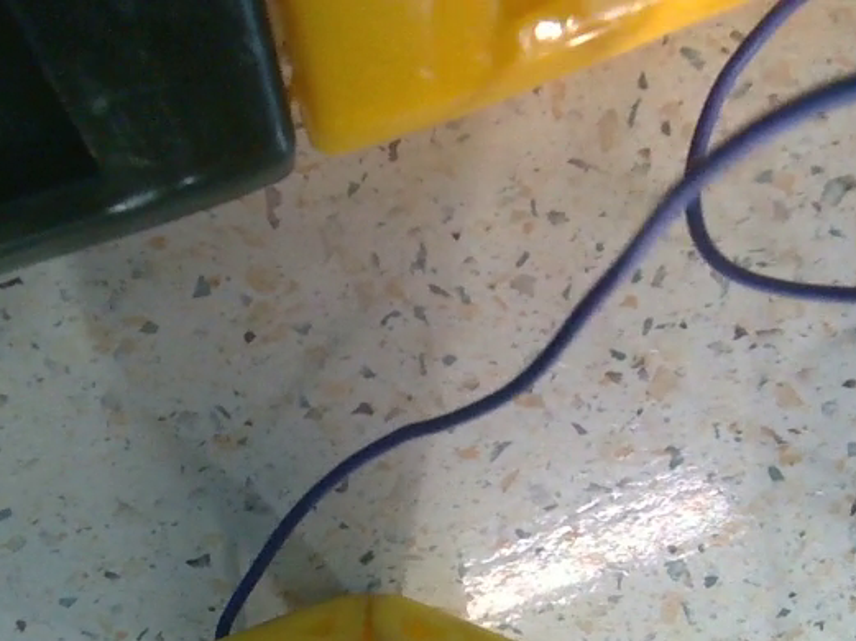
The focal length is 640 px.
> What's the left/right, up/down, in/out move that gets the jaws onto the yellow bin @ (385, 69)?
0.0 inches right, 2.9 inches up, 0.6 inches back
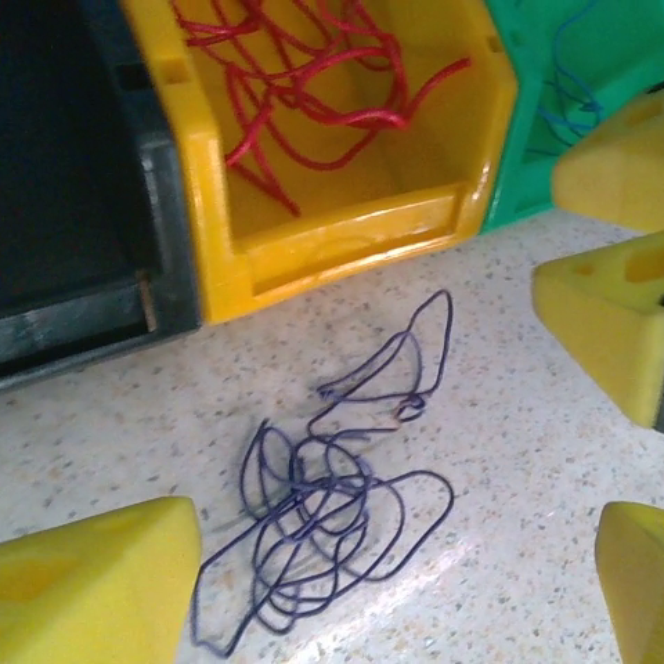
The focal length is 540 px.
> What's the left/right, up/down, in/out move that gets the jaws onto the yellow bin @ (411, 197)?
0.2 inches right, 1.0 inches up, 5.3 inches forward
